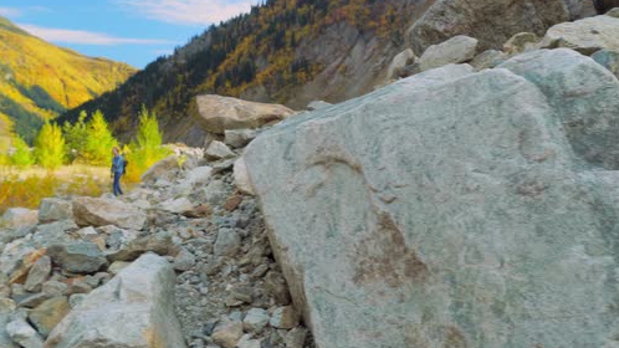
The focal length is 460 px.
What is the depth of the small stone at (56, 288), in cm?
514.1
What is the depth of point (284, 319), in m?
4.31
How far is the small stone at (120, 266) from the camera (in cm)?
554.3
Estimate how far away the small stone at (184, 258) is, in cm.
530.9
